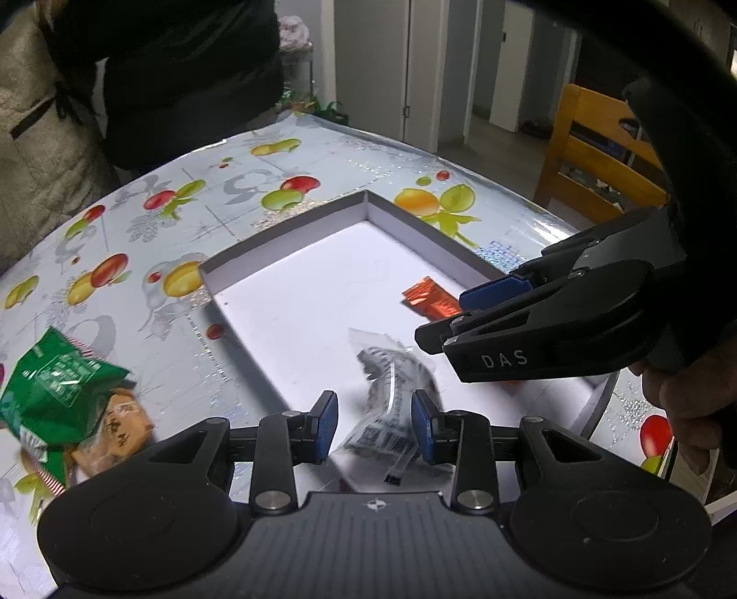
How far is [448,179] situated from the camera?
1.370 ft

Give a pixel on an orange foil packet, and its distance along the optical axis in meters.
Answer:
[431,300], 0.285 meters

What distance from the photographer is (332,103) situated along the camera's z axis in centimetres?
139.7

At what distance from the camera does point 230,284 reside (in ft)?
0.992

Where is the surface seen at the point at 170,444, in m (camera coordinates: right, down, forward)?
(-0.054, 0.034, 0.074)

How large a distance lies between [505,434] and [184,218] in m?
0.456

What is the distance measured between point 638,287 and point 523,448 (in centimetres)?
5.9

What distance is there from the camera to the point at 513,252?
0.345 metres

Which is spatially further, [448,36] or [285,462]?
[448,36]

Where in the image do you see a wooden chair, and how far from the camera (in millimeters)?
[594, 152], 659 millimeters

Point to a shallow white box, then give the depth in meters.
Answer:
(300,231), 0.328 meters

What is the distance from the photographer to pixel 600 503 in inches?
1.93

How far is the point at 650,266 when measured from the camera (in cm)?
8.4

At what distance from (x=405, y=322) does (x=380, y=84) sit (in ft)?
8.760

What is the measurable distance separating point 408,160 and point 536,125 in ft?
11.174

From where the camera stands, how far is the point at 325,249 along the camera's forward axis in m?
0.341

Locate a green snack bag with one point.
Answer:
[55,392]

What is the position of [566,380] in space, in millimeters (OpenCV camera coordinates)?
(154, 53, 241)

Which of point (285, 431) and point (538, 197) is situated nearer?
point (285, 431)

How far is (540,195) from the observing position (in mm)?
844

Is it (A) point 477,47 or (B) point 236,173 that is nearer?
(B) point 236,173
